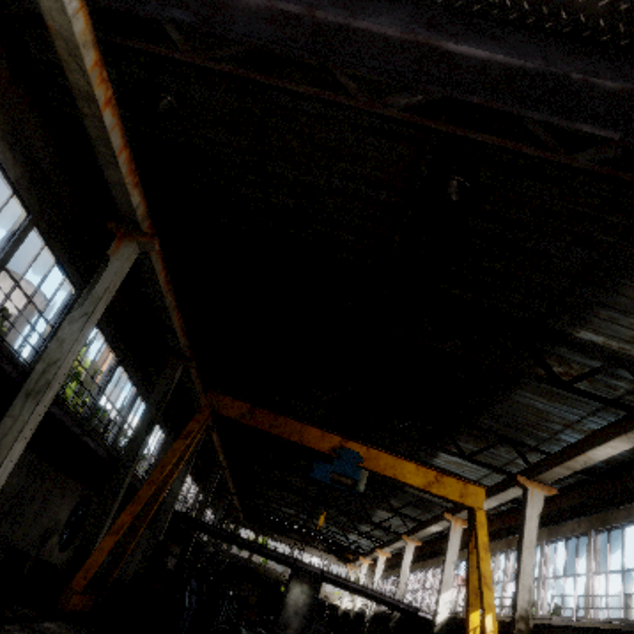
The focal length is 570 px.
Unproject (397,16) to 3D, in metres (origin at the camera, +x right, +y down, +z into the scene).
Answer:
(0.30, -1.11, 1.93)

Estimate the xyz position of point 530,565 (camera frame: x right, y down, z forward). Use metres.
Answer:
(6.20, 7.03, 18.38)

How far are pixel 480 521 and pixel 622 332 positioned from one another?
7630mm

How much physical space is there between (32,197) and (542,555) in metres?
23.1

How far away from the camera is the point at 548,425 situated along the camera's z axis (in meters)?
19.8

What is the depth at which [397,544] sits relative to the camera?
4056 centimetres

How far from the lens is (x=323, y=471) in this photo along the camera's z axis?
18.6m

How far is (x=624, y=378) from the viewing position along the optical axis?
1542cm

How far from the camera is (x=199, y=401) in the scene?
81.8 ft

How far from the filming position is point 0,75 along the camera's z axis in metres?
10.6

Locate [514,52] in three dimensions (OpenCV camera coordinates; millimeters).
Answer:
(694, -939, 1893)

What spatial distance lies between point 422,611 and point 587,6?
96.6ft

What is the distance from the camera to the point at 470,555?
1863cm

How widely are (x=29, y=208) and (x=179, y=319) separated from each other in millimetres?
6087

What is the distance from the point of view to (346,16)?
1916 millimetres

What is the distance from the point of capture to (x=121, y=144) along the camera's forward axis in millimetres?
10404

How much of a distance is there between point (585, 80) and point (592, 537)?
22.6 m
